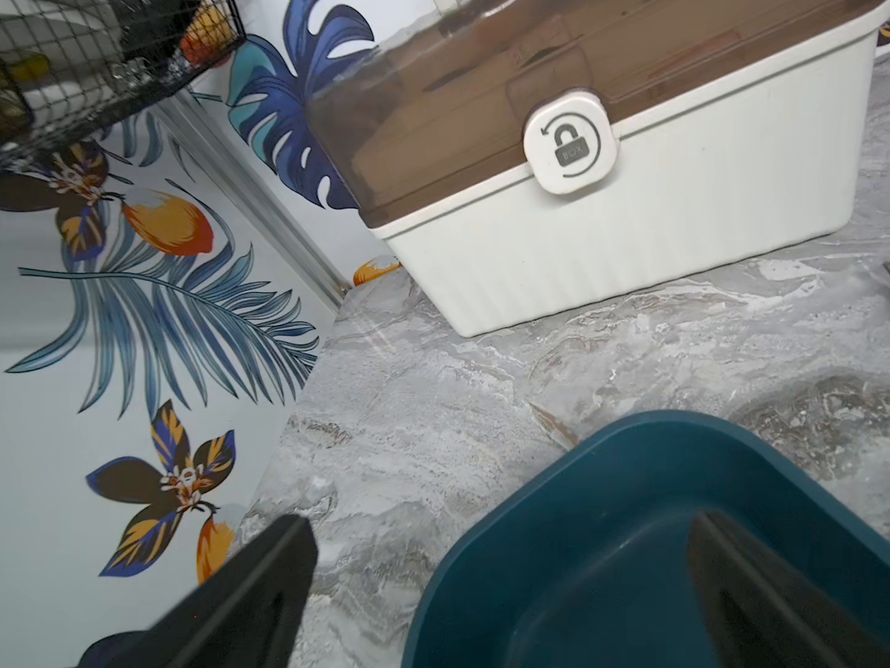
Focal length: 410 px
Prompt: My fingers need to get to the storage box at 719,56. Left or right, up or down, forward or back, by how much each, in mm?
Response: 112 mm to the right, then 100 mm up, then 180 mm forward.

